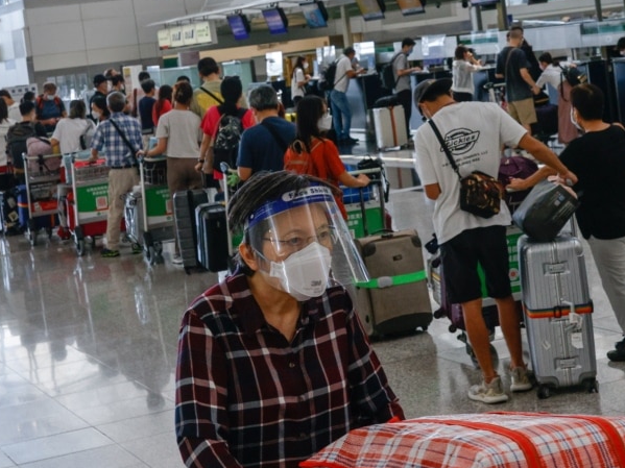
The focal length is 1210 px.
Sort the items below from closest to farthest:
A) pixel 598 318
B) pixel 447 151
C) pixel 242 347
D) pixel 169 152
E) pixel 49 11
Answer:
pixel 242 347, pixel 447 151, pixel 598 318, pixel 169 152, pixel 49 11

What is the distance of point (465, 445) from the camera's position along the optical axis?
2.09 metres

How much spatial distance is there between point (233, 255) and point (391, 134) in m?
12.4

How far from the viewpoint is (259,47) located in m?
40.4

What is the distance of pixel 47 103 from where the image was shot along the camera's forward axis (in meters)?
23.5

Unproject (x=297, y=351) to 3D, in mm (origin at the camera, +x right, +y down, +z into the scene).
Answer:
(-31, 250, 2559)

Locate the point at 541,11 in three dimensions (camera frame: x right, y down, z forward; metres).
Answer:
(7.04, -6.86, 36.95)

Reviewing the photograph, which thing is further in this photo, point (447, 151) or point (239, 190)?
point (447, 151)

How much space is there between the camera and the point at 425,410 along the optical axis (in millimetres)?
6509

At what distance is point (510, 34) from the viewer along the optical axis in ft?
56.6

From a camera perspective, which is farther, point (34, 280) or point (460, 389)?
point (34, 280)

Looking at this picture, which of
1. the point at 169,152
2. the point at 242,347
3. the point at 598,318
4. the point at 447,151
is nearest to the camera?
the point at 242,347

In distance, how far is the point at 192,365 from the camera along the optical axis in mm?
2457

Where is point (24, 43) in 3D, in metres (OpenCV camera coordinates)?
(-8.67, -5.76, 37.33)

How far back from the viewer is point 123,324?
10184 mm

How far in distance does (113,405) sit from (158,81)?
82.7 ft

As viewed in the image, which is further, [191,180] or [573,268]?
[191,180]

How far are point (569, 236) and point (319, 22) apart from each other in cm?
2375

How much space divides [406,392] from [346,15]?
83.6 feet

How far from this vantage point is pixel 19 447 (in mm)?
6921

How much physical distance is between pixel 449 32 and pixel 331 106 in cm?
1797

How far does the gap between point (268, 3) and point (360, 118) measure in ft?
23.4

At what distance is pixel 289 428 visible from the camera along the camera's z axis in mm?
2536
